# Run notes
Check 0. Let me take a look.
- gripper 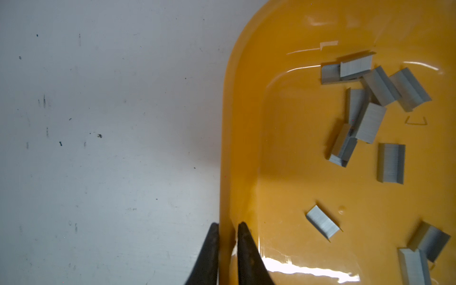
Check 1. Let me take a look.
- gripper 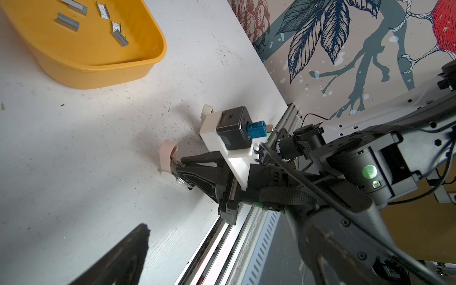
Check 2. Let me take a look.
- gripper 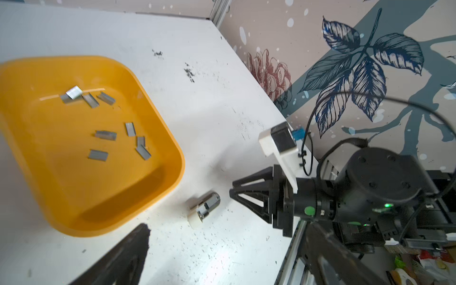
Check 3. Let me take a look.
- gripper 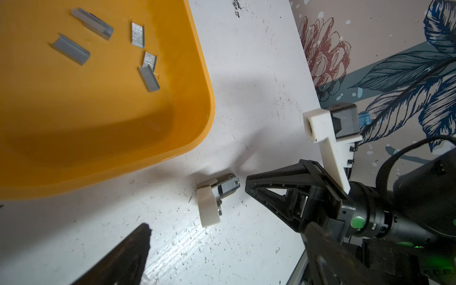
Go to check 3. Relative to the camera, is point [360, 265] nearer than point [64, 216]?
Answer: Yes.
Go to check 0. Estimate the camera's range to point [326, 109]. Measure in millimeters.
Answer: 126
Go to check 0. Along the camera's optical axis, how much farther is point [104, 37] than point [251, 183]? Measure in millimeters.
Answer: 48
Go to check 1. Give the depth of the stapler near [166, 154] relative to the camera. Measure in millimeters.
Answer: 209
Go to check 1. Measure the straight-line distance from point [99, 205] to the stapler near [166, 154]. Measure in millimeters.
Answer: 100
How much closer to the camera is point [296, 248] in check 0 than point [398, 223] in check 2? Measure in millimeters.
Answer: 65
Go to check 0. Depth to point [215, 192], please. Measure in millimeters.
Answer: 151
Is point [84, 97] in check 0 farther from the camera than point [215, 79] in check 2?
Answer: No.
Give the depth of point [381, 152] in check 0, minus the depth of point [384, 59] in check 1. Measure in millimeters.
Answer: -392
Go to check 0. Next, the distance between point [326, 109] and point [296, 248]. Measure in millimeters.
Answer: 108
